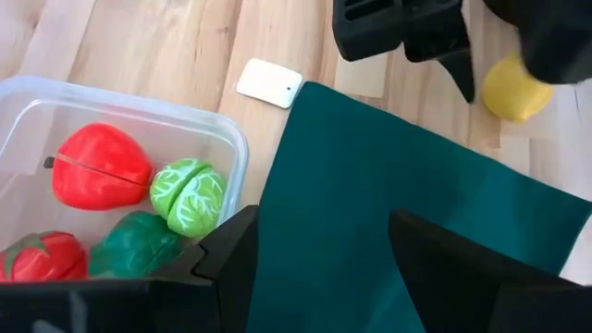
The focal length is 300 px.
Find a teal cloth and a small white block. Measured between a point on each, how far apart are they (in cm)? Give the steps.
Teal cloth: pixel (363, 165), depth ~ 23.6 cm
Small white block: pixel (270, 82), depth ~ 25.8 cm
Difference across the image ~ 10.2 cm
Depth difference = 25.8 - 23.6 = 2.2 cm
Straight-line distance = sqrt(difference across the image**2 + depth difference**2) = sqrt(10.2**2 + 2.2**2) = 10.4 cm
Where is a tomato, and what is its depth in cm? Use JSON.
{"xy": [46, 257], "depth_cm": 18.1}
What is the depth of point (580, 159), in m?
0.239
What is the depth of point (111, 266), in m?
0.181
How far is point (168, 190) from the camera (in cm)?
19.1
